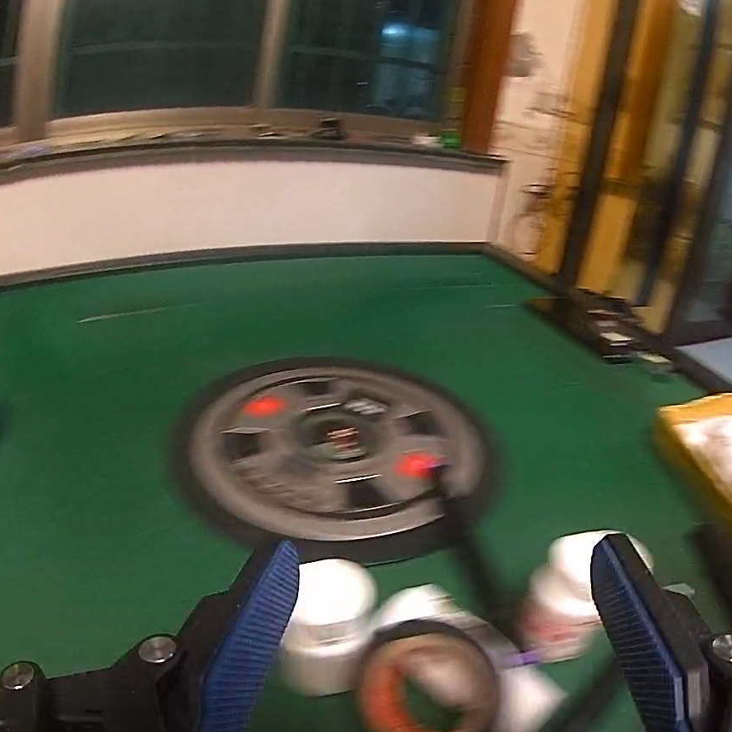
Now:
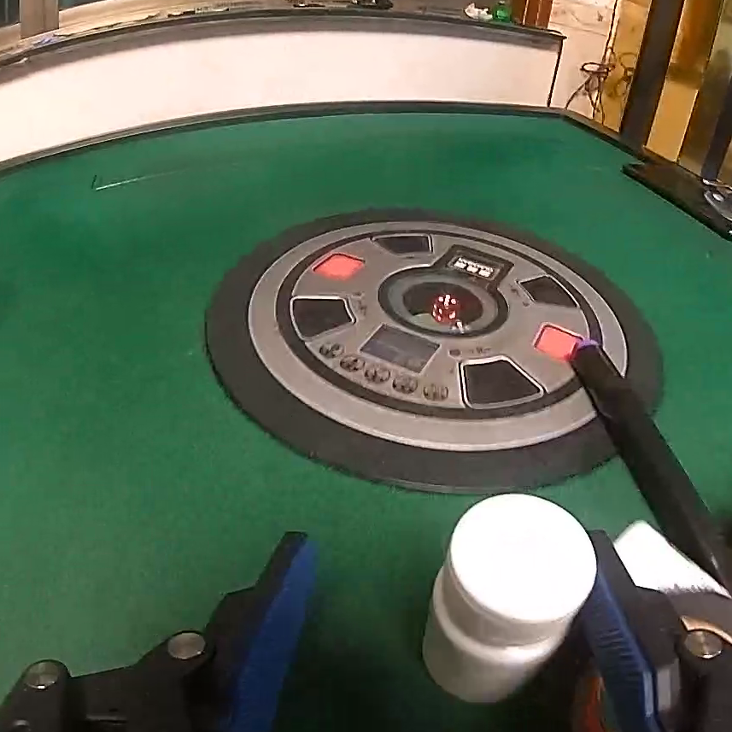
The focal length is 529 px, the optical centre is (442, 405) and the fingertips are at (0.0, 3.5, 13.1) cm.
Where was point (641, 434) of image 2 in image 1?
[470, 529]
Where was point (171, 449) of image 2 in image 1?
[137, 533]
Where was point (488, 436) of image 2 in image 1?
[351, 531]
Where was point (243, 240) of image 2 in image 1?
[194, 381]
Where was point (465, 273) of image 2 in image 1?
[357, 412]
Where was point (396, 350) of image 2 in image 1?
[295, 471]
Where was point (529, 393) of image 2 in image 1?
[387, 501]
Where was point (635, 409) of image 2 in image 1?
[469, 511]
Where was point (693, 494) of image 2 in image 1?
[498, 571]
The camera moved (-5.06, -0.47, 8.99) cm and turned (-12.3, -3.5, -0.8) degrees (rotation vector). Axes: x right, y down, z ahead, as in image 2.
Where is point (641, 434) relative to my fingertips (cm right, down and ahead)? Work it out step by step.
Match in image 1: (470, 529)
Lens distortion: too large to triangulate
Depth ≈ 20.0 cm
Right of the camera ≈ 7.9 cm
Down from the camera ≈ 1.1 cm
Offset = (right, down, depth) - fingertips = (7.9, 1.1, 20.0) - (0.0, 3.5, 13.1) = (7.9, -2.4, 6.9) cm
Would closing now pinch that exact spot? no
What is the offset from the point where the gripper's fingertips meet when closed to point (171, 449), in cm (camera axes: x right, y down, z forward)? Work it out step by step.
Match in image 1: (137, 533)
Lens distortion: too large to triangulate
Depth ≈ 17.5 cm
Right of the camera ≈ -9.9 cm
Down from the camera ≈ 1.6 cm
Offset = (right, down, depth) - fingertips = (-9.9, 1.6, 17.5) - (0.0, 3.5, 13.1) = (-9.9, -1.9, 4.4) cm
Would closing now pinch that exact spot? no
